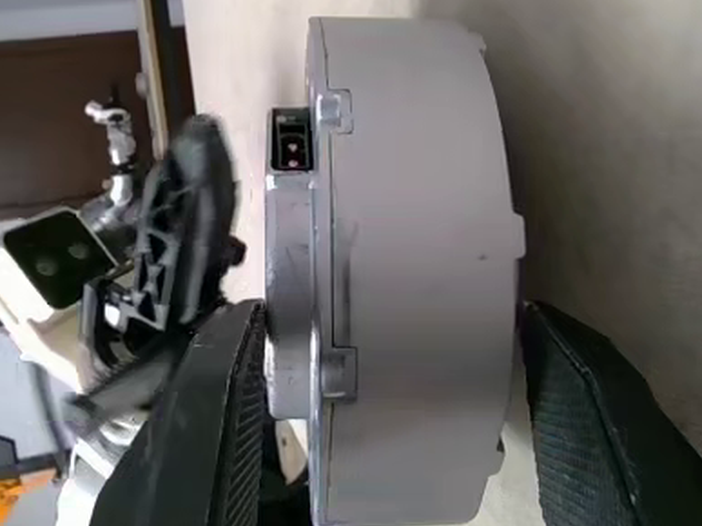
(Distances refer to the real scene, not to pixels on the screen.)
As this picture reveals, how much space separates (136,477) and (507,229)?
51mm

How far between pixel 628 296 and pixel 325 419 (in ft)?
0.16

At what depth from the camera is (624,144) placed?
105 millimetres

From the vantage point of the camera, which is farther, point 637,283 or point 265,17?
point 265,17

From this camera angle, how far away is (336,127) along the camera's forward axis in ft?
0.30

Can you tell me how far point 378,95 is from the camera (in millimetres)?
96

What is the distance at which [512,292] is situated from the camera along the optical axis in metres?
0.09

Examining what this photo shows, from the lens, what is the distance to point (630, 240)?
107 millimetres

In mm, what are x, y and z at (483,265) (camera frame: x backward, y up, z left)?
(-89, 0, -16)

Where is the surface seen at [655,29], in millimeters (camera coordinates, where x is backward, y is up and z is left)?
(-96, 31, -40)

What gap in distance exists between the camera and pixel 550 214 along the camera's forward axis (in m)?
0.12

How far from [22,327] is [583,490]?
0.26 meters

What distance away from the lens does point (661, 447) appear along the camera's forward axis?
7.4cm

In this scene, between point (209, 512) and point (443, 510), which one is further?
point (443, 510)

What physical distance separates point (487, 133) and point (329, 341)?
3.3 cm

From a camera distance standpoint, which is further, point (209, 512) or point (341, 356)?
point (341, 356)

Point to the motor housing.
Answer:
(429, 272)

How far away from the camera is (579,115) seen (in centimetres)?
11.3
